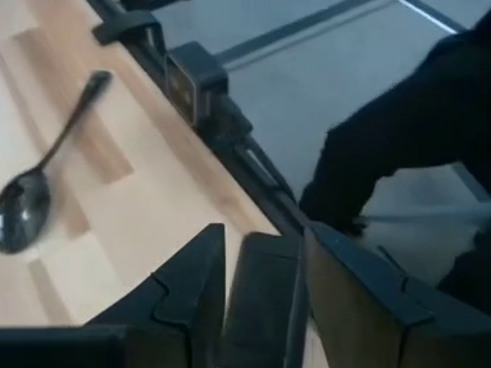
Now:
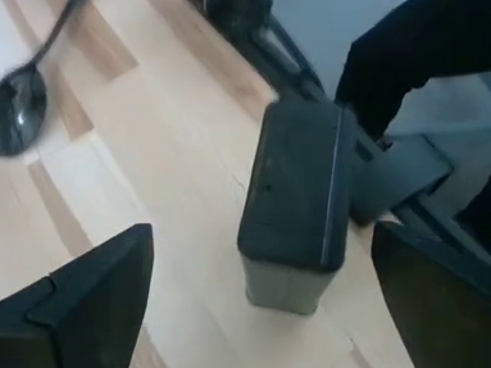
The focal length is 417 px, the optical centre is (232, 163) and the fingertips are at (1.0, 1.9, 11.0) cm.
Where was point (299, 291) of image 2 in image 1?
out of view
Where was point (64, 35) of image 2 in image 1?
[69, 140]
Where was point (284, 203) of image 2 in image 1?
[254, 326]
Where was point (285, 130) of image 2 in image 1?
[256, 262]
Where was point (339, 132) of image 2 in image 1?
[299, 263]
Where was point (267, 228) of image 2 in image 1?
[239, 349]
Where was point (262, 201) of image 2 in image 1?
[236, 325]
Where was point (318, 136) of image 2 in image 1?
[283, 268]
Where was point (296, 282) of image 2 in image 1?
out of view
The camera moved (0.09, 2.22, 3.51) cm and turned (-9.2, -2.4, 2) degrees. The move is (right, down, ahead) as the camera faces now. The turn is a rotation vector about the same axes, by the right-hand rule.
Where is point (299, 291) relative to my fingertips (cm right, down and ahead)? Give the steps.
Same point in image 1: out of view, so can't triangulate
Estimated depth ≈ 14.1 cm
Right of the camera = (x - centre x) × depth / focal length = (299 - 232) × 14.1 / 417 = 2.3 cm
Down from the camera = (y - centre y) × depth / focal length = (291 - 163) × 14.1 / 417 = 4.3 cm
From the fingertips = (right, down, depth) - fingertips = (2.3, 4.3, 14.1) - (1.0, 1.9, 11.0) = (1.3, 2.4, 3.1) cm
Would closing now pinch that exact spot? no
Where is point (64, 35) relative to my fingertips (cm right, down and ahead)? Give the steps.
Same point in image 1: (69, 140)
Lens distortion: small
With the camera's turn undone = (69, 140) rotated by (9.2, 2.4, -2) degrees = (84, 78)
Parallax in y = 78 - 35 = 43 px
Pixels from centre = 78 - 163 = -85 px
Depth = (focal length × move down - pixels from centre × move ahead) / parallax = (417 × 2.22 - (-85) × 3.51) / 43 = (925.74 - (-298.35)) / 43 = 1224.09 / 43 = 28.5 cm
Right of the camera = (x - centre x) × depth / focal length = (64 - 232) × 28.5 / 417 = -11.5 cm
Down from the camera = (y - centre y) × depth / focal length = (35 - 163) × 28.5 / 417 = -8.7 cm
From the fingertips = (right, down, depth) - fingertips = (-11.5, -8.7, 28.5) - (1.0, 1.9, 11.0) = (-12.5, -10.6, 17.5) cm
Would closing now pinch that exact spot? no
